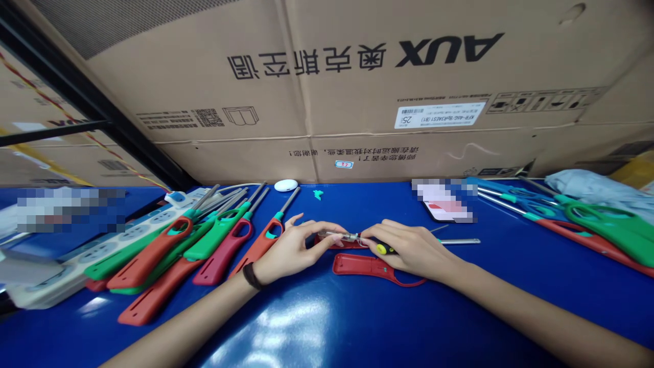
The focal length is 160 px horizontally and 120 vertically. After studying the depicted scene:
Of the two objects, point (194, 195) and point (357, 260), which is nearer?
point (357, 260)

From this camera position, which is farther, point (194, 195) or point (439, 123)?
point (194, 195)

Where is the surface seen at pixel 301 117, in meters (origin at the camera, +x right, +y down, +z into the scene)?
(-0.059, -0.169, 0.315)

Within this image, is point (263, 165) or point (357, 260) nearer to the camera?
point (357, 260)

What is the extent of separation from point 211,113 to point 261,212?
0.28 m

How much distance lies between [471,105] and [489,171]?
252 millimetres

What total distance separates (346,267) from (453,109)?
39.1 centimetres

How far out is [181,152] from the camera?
398 mm

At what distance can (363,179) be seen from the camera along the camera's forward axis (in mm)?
446

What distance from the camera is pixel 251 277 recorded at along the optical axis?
18.8cm

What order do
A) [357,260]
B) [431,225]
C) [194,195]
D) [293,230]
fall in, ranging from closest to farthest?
[293,230]
[357,260]
[431,225]
[194,195]

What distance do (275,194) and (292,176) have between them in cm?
7.8

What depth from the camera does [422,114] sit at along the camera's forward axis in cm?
29.8

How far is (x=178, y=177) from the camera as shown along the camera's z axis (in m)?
0.45

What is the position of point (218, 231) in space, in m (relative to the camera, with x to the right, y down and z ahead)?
(-0.200, 0.111, 0.289)

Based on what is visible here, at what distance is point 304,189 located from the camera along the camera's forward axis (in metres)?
0.43

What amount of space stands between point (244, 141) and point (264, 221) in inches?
9.20

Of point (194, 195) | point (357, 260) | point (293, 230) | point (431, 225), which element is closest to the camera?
point (293, 230)

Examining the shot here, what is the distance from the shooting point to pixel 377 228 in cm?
22.8

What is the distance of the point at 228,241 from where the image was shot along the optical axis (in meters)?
0.28

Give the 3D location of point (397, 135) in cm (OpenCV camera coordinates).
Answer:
(13.3, -13.0, 33.3)

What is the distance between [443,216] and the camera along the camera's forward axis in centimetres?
32.0

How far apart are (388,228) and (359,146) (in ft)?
0.77
